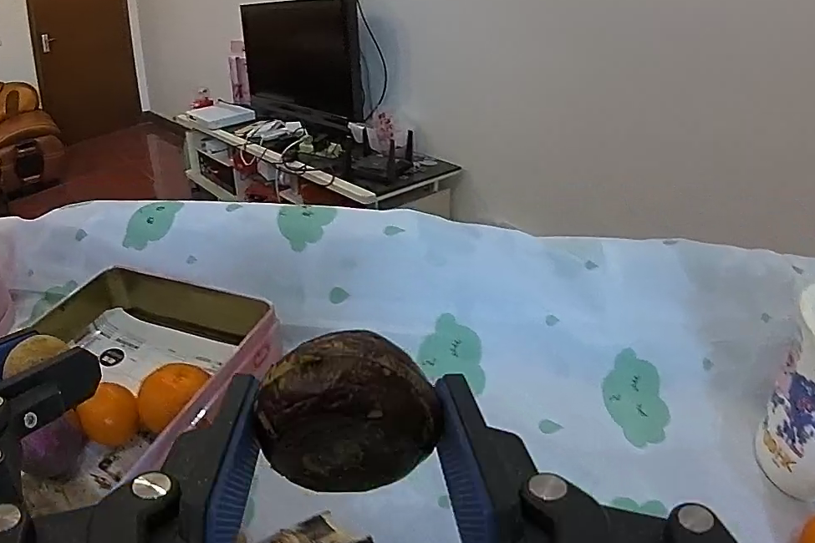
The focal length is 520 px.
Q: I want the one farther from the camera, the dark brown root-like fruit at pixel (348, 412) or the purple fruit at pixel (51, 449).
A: The purple fruit
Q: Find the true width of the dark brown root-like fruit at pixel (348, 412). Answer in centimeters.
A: About 3.7 centimeters
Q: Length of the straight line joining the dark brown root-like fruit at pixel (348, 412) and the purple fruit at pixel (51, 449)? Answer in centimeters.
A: About 21.0 centimeters
